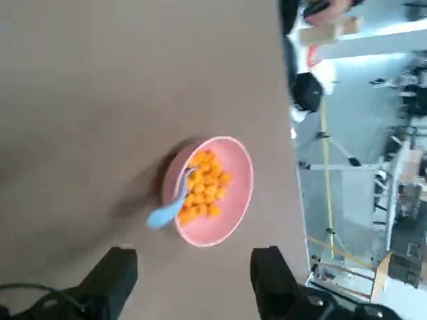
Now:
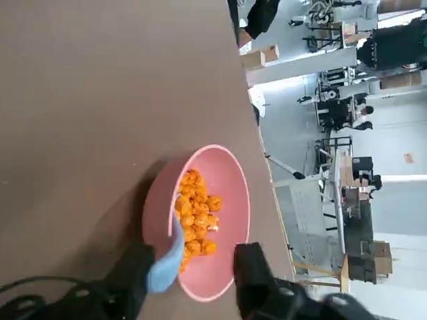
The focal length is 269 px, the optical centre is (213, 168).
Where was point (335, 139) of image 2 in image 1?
[415, 128]
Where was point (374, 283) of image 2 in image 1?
[415, 287]
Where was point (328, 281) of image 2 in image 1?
[363, 273]
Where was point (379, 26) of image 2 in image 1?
out of view
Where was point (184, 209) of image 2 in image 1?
[196, 180]
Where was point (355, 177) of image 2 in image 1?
[420, 175]
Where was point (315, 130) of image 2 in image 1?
[393, 115]
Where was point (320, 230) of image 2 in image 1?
[367, 222]
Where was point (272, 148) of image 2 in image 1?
[334, 128]
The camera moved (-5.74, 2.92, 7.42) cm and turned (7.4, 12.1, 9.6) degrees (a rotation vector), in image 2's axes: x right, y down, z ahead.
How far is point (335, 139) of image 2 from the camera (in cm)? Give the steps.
Match in image 1: (415, 128)
Lens distortion: small
Without the rotation = (415, 128) rotated by (-7.4, -12.1, -9.6) degrees = (330, 141)
Disparity in x = 330 - 335 = -5 px, too small to triangulate
Depth: about 579.4 cm
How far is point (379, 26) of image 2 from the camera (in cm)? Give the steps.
Match in image 1: out of view, so can't triangulate
Depth: about 172.4 cm
